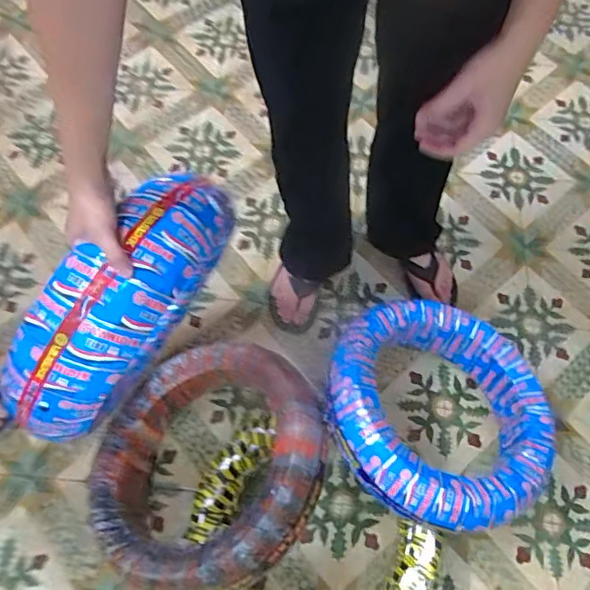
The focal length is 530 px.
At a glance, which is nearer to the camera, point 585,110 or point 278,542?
point 278,542

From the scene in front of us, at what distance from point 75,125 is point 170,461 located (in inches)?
27.65

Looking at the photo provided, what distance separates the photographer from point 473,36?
0.899 metres

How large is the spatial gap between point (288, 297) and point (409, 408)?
341 millimetres

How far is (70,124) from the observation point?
1.810 feet

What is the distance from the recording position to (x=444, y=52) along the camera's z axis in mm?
925

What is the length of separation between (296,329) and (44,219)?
2.113 ft

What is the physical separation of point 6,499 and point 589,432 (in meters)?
1.140

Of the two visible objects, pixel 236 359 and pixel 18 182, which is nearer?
pixel 236 359

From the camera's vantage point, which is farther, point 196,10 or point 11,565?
point 196,10

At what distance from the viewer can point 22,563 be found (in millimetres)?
973

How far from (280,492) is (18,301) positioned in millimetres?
766

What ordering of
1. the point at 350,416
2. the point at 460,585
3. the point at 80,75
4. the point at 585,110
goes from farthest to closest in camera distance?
the point at 585,110, the point at 460,585, the point at 350,416, the point at 80,75

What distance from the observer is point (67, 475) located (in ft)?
3.416

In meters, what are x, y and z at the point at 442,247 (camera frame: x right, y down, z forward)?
(0.341, -0.109, 1.214)

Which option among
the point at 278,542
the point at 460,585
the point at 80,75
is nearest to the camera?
the point at 80,75

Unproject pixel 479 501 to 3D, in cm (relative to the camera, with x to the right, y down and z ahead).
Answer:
(28.2, 31.6, 80.6)

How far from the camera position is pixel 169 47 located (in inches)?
57.54

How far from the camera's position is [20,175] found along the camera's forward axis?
4.202 feet

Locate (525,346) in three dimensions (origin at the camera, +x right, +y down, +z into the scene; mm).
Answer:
(497, 110, 1129)

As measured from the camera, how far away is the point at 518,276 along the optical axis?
3.909 ft

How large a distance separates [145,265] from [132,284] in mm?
28

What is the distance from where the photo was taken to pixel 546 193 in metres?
1.279
